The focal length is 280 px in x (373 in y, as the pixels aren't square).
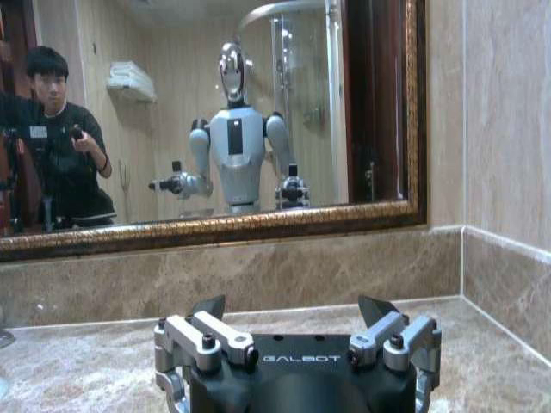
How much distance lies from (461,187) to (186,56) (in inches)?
116.36

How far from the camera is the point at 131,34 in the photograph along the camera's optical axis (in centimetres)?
278.9

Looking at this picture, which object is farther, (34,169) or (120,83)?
(120,83)

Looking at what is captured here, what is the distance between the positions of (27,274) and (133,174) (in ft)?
7.43

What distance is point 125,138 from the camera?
8.684 ft

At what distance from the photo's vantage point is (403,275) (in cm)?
63.9

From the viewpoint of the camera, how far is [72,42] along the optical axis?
6.865ft

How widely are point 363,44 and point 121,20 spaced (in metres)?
2.31

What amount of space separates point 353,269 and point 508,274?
0.925 feet

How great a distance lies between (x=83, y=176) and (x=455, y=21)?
183.3 centimetres

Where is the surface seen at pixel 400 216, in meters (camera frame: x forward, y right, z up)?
(0.627, 0.273, -0.004)

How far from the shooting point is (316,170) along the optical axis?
3.06 metres

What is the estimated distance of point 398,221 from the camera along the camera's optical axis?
63.1cm

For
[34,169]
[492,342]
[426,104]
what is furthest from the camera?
[34,169]

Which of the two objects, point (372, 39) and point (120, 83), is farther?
point (120, 83)

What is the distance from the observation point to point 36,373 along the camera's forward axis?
524mm

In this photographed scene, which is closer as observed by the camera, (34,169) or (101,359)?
(101,359)

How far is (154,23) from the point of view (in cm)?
293.4

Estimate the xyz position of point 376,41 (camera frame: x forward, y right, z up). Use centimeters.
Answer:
(146.8, 51.4, 67.9)

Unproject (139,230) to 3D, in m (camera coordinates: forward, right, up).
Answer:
(0.645, -0.321, -0.028)

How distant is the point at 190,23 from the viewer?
2.92 m

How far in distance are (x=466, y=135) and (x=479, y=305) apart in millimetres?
277

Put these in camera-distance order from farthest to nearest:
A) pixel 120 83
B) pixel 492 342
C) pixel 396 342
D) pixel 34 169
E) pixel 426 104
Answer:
pixel 120 83 > pixel 34 169 > pixel 426 104 > pixel 492 342 > pixel 396 342
